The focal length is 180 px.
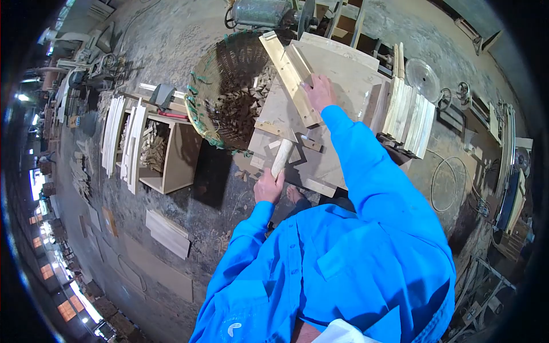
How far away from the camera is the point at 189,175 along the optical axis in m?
1.39

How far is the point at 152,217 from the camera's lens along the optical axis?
5.874 ft

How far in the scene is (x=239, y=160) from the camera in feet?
4.98

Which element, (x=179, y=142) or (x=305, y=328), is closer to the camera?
(x=305, y=328)

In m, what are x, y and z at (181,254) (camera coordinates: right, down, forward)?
(-1.159, 1.002, 1.782)

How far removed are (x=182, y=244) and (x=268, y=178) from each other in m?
1.78

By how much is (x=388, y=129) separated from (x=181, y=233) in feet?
6.86

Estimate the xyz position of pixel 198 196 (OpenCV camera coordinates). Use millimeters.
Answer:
(-767, 239, 1629)

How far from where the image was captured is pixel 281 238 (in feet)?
1.32

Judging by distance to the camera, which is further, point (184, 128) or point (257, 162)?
point (184, 128)

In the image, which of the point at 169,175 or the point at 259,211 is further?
the point at 169,175

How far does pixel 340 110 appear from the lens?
0.47m

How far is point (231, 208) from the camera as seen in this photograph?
160.5cm

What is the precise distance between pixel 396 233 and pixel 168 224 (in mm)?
2195

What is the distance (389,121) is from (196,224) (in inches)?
73.29

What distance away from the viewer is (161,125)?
1.41 m

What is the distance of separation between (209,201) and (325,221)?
4.785 feet

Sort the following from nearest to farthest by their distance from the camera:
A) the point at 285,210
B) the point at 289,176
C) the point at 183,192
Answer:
1. the point at 289,176
2. the point at 285,210
3. the point at 183,192

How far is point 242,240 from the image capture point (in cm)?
45.5

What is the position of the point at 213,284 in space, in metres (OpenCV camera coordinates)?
(-0.137, 0.246, 0.315)

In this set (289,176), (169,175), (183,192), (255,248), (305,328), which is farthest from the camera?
(183,192)

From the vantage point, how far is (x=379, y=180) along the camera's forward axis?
310 mm

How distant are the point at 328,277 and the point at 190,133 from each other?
4.481 ft
